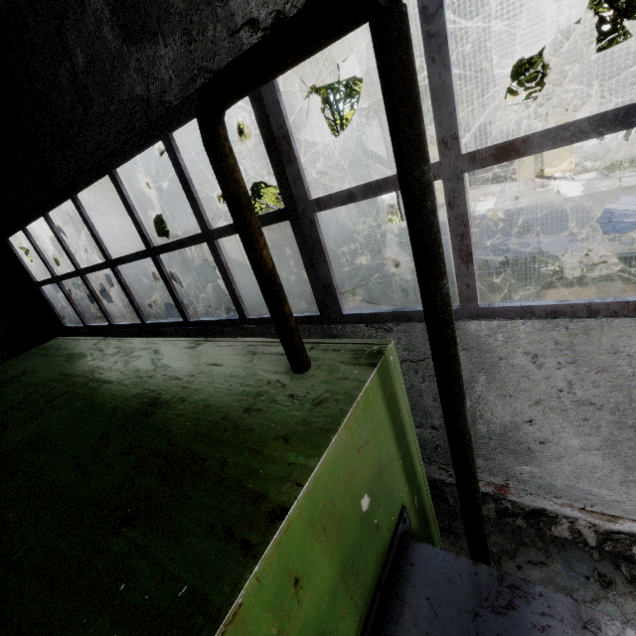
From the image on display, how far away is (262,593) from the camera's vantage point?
103 centimetres

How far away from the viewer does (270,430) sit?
159 cm

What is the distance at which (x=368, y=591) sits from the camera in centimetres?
163

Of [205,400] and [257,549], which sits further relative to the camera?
[205,400]

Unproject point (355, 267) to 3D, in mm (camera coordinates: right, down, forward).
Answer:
(1707, -2299, 14570)

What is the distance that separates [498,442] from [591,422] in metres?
0.81

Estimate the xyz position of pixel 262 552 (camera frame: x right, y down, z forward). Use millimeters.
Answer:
(-183, 776, 1055)

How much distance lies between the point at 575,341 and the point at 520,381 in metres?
0.55

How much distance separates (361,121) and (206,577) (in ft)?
35.8

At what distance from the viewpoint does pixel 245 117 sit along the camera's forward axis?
738cm

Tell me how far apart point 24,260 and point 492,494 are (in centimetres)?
1007

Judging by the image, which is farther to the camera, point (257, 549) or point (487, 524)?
point (487, 524)

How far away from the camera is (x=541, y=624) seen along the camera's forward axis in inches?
57.6

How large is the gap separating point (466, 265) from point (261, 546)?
92.1 inches

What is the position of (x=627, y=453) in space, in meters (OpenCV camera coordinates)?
(2.52, 1.10, 2.59)

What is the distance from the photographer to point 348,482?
150cm

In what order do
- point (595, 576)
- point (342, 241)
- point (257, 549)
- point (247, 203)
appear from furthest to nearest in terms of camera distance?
point (342, 241) > point (595, 576) > point (247, 203) > point (257, 549)

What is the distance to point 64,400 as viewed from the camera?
2.76m

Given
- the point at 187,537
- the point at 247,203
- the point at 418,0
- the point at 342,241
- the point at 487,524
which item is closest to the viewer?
the point at 187,537

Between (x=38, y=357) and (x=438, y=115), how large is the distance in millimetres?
5693

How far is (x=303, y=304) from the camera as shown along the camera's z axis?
12.6m

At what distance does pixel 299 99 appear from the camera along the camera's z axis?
5.50 metres

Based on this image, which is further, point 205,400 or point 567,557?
point 567,557
